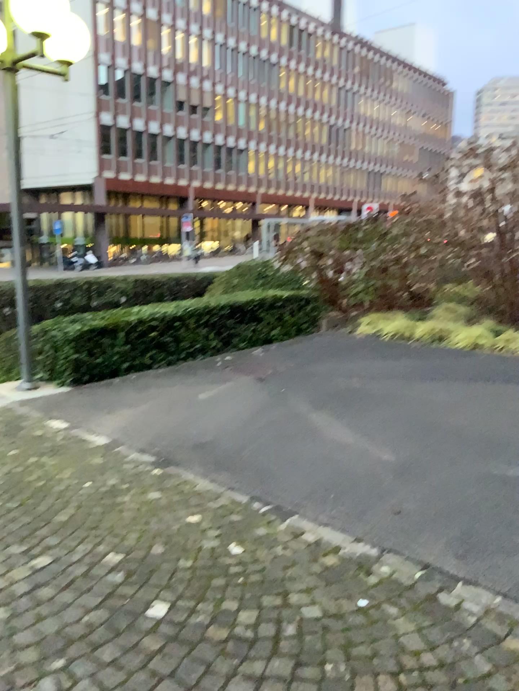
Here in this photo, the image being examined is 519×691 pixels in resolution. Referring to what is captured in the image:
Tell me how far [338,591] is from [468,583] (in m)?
0.60

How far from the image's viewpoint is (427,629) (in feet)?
7.48

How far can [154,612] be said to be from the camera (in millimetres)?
2365

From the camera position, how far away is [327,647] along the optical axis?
85.1 inches

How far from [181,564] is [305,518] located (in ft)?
2.59

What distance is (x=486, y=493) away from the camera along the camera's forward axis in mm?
3494

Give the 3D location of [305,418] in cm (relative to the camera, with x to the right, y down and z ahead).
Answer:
(40, 69, 495)

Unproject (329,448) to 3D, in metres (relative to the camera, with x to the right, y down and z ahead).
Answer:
(0.53, 0.82, 4.27)

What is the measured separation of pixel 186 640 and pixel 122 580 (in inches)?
20.5

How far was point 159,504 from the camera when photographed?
11.0 feet

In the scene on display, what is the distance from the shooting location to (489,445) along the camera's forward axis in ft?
14.3

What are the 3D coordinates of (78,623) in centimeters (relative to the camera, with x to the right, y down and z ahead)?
(-72, 115, 231)

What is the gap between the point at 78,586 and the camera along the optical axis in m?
2.56

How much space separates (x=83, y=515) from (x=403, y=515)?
179 cm

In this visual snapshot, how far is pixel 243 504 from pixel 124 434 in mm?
1527

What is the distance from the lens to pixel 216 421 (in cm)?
486

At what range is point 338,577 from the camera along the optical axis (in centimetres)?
262
